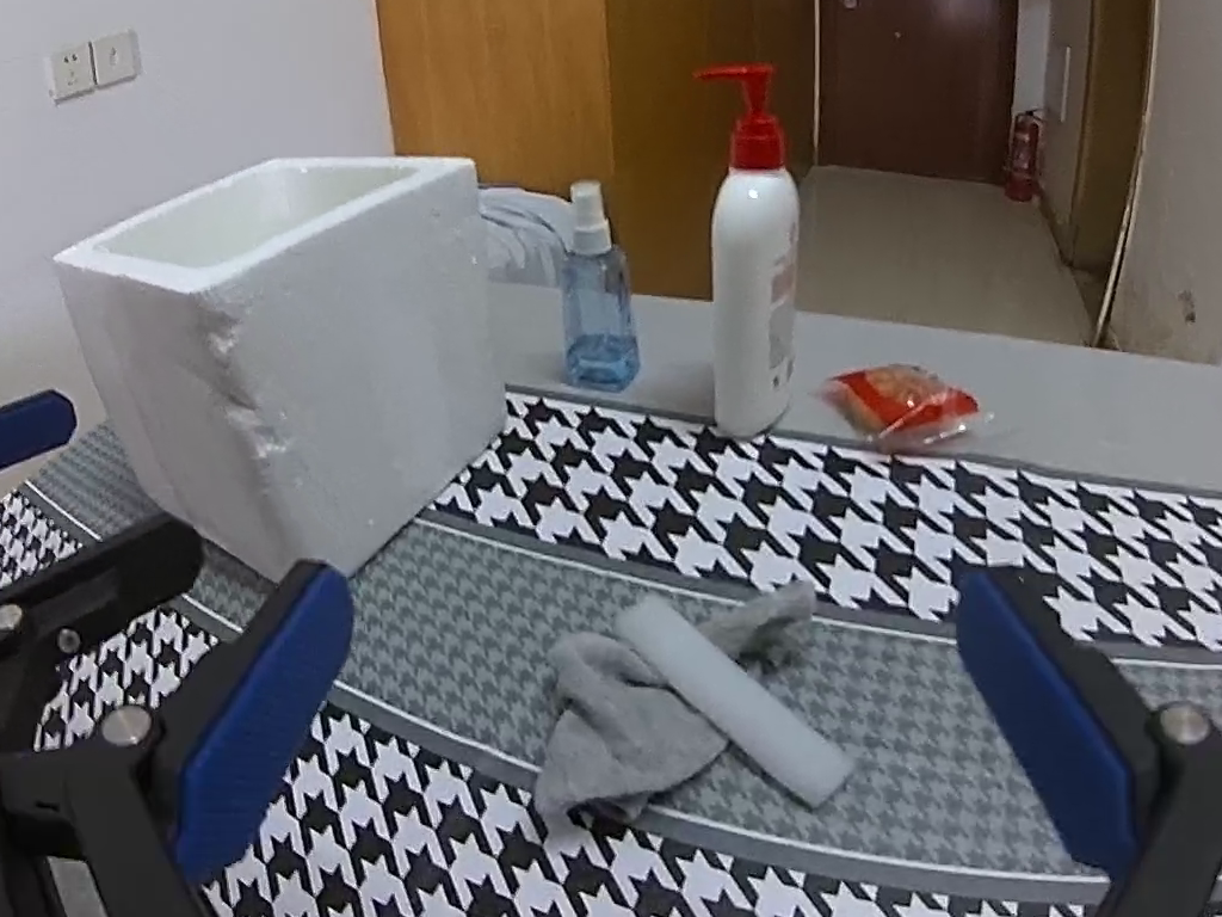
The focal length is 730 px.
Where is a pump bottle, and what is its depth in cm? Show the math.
Pixel: (754, 297)
Opposite edges: (710, 252), (797, 248)
Apparent size = √((797 - 710)² + (252 - 248)²) = 87 px
Physical size ≈ 4.6 cm
Depth = focal length × physical size / apparent size = 730 × 4.6 / 87 = 38.6 cm
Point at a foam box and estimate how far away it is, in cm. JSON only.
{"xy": [304, 369], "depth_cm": 27.8}
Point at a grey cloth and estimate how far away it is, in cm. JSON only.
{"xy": [639, 715], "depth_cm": 23.0}
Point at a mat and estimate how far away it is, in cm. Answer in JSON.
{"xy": [890, 502], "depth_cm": 35.4}
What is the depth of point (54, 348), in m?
0.91
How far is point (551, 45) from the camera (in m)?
1.41
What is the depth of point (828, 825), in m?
0.21
